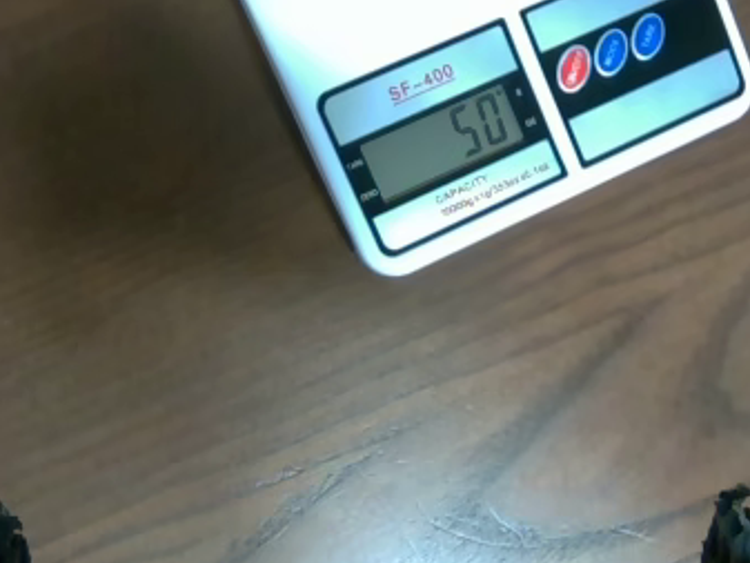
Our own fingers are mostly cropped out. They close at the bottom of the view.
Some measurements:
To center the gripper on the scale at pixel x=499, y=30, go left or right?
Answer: Right, as far as I can tell.
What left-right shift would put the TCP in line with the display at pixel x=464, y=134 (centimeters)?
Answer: 3 centimeters to the right, roughly.
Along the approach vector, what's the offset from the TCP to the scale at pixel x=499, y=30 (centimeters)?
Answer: 17 centimeters or so.
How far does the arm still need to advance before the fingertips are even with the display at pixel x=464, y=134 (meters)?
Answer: It's 0.16 meters.
